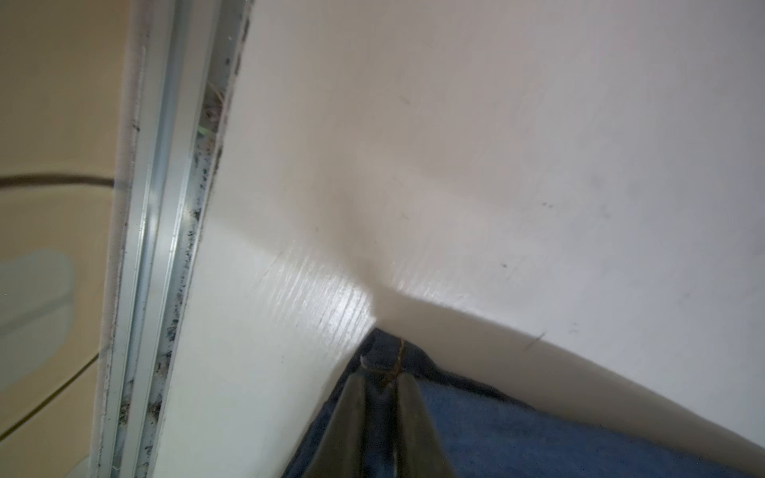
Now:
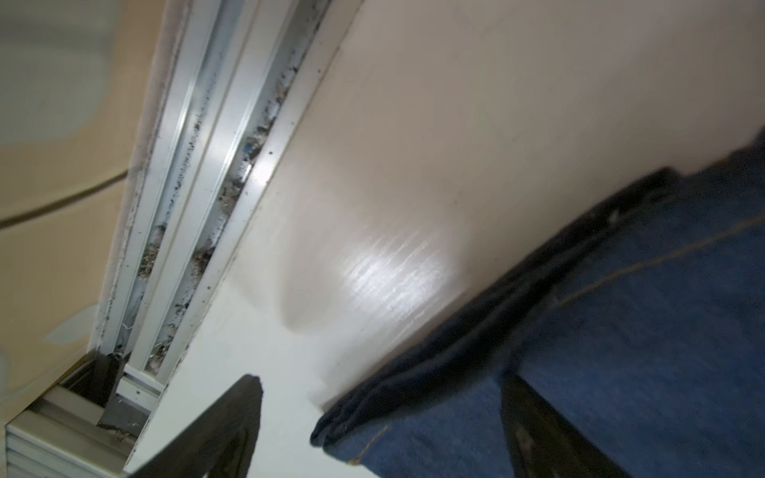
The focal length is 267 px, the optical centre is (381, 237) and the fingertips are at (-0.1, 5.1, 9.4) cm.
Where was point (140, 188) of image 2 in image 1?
[110, 361]
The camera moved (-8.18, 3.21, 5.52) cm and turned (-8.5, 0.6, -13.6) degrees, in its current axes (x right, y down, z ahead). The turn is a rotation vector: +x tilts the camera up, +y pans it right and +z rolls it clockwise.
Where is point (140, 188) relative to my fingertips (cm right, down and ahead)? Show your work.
In image 1: (110, 361)
Lens distortion: small, but non-square pixels can throw off triangulation
Depth by eye ≈ 15.0 cm
Right of the camera ≈ -13.5 cm
Down from the camera ≈ -2.6 cm
Offset = (right, down, depth) − fingertips = (-13.5, -2.6, 15.0) − (-0.1, 5.1, 9.4) = (-13.4, -7.7, 5.6) cm
If I closed now, would that point be between the fingertips? no
